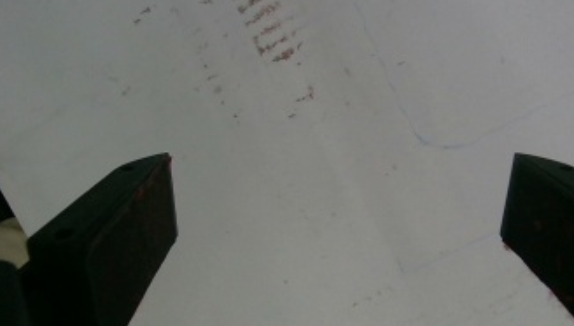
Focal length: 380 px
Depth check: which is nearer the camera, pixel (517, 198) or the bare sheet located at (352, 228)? Pixel (517, 198), it seems.
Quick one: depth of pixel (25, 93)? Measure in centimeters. Maybe 29.3 cm.
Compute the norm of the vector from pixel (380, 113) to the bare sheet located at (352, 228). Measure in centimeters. Around 9.0 cm.
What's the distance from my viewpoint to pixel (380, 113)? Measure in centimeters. Approximately 27.8 cm.
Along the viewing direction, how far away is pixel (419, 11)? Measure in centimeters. Approximately 26.7 cm.
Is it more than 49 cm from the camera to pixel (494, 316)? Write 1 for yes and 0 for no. 0
